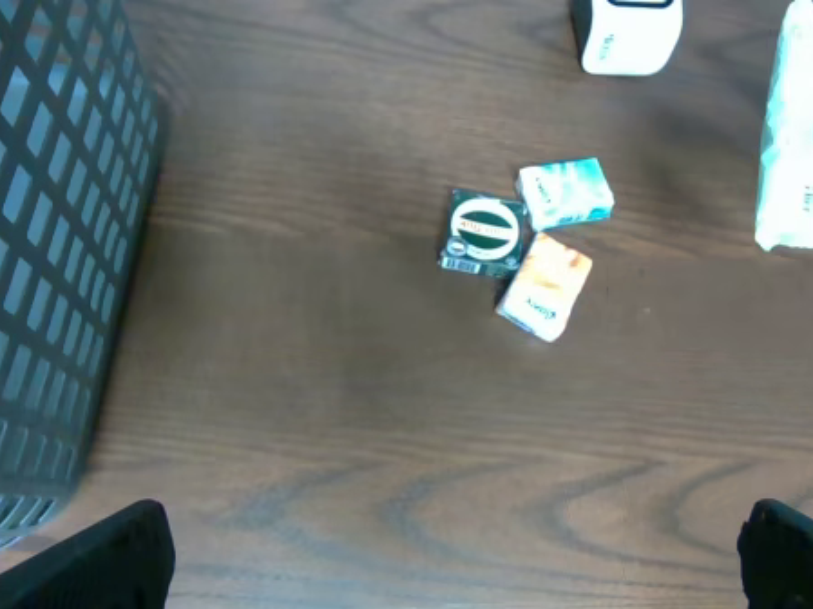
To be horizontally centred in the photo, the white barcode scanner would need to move left.
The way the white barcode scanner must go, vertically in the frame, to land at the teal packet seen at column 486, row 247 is down.
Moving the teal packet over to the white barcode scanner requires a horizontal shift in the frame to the right.
